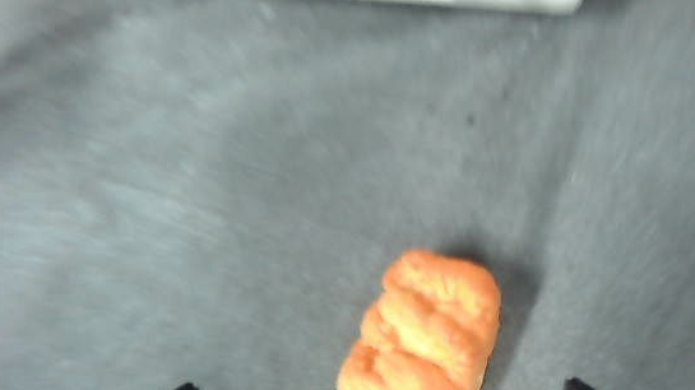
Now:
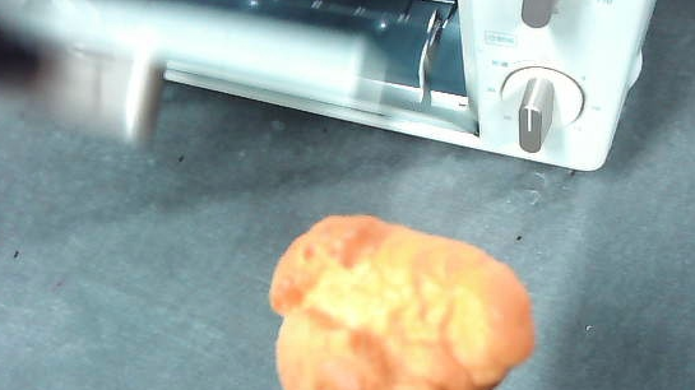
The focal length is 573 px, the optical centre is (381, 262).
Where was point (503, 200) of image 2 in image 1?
[489, 55]
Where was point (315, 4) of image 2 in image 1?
out of view
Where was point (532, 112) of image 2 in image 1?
out of view
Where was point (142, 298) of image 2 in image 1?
[153, 194]
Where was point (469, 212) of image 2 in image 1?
[454, 73]
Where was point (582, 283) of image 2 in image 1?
[569, 134]
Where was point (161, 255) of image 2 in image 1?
[167, 152]
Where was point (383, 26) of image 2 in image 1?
out of view
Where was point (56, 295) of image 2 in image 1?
[82, 197]
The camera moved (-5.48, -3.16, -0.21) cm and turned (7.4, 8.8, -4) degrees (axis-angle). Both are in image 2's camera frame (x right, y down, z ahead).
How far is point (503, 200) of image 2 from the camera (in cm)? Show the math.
In image 1: (489, 55)
Lens distortion: small
Corrected for the turn = (489, 55) rotated by (-7.4, -8.8, 4) degrees = (408, 143)
Shift in x = 408 - 503 = -95 px
Pixels from centre = 408 - 381 = 27 px
Depth = (focal length * move right - pixels from centre * move ahead) / shift = (573 * (-5.48) - 27 * (-0.21)) / (-95) = (-3140.04 - (-5.67)) / (-95) = -3134.37 / (-95) = 33.0 cm
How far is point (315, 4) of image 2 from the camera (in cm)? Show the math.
In image 1: out of view, so can't triangulate
Estimated depth: about 38.8 cm
